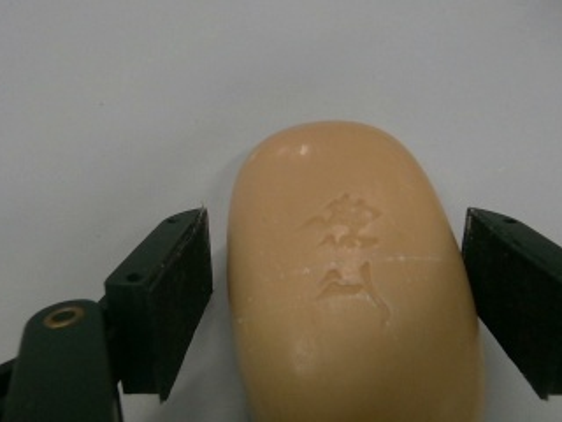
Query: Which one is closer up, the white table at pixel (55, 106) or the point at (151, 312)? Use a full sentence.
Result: Between the white table at pixel (55, 106) and the point at (151, 312), the one more in the foreground is the point at (151, 312).
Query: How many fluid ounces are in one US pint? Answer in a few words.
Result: 16 fluid ounces
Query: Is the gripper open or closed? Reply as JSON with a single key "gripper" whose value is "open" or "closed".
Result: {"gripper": "open"}
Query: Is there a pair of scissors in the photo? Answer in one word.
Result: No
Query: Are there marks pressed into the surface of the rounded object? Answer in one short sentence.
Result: Yes, there are marks pressed into its surface.
